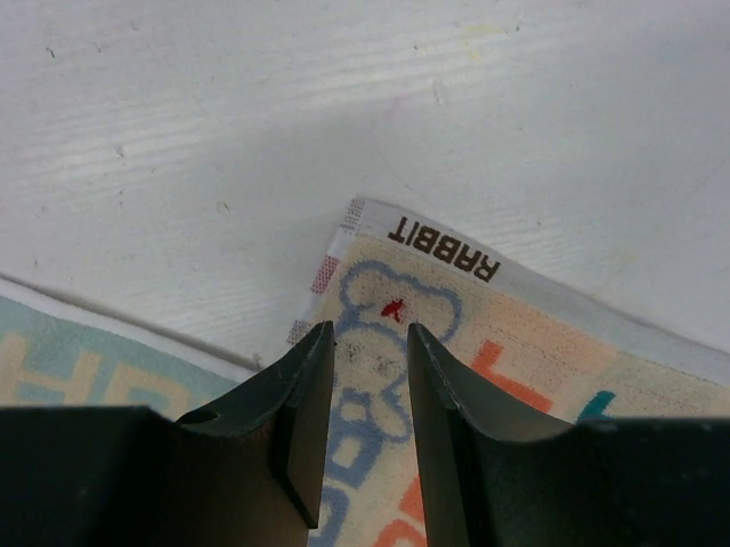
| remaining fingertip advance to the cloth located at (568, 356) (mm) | 17 |
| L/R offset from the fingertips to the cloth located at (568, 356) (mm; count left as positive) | -86 |
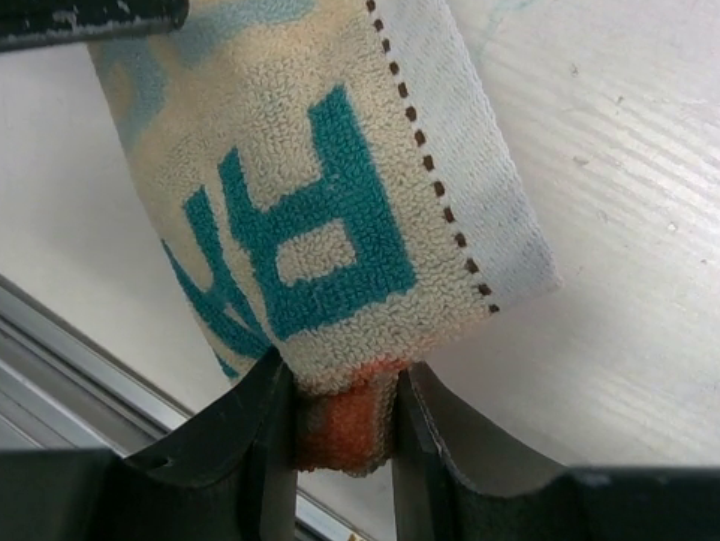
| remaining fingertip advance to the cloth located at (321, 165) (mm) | 6 |
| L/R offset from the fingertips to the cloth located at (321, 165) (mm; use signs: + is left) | 4 |
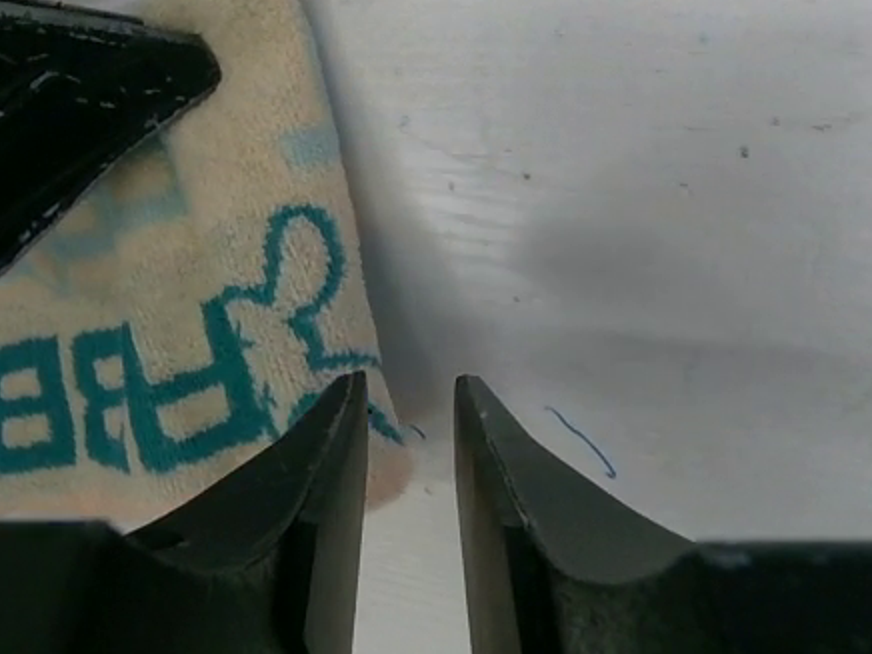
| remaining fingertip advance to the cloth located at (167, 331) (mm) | 45 |
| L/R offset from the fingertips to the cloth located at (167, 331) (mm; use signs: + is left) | 65 |
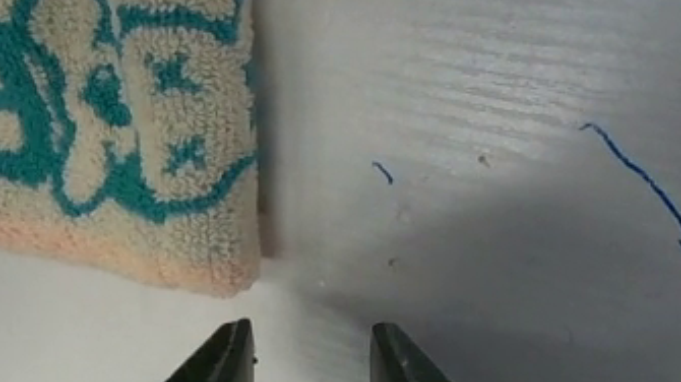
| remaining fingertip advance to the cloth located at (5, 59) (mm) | 54 |
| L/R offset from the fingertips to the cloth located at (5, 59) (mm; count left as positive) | 64 |
